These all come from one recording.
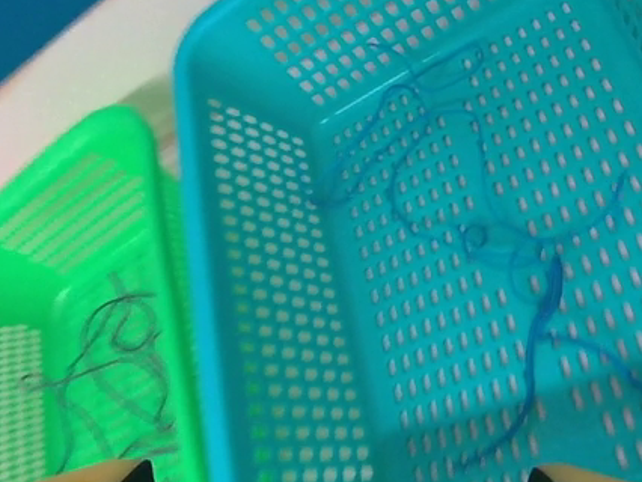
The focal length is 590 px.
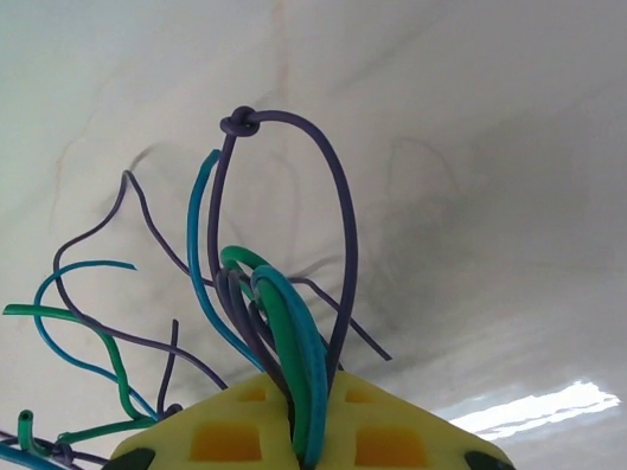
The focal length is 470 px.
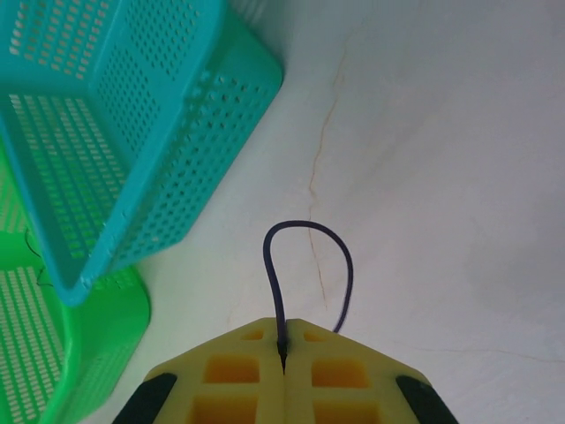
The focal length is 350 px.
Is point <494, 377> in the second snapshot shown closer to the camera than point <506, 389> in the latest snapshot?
Yes

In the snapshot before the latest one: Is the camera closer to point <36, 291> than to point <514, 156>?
No

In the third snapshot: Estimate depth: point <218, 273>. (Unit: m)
0.310 meters

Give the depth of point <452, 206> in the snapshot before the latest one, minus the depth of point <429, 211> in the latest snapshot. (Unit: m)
-0.070 meters

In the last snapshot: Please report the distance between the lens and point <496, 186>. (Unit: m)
0.180 meters

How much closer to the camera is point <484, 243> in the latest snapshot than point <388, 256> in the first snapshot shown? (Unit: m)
0.174 meters

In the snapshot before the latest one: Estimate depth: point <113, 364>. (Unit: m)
0.181 meters

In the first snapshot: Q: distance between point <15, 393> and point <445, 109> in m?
0.396 meters

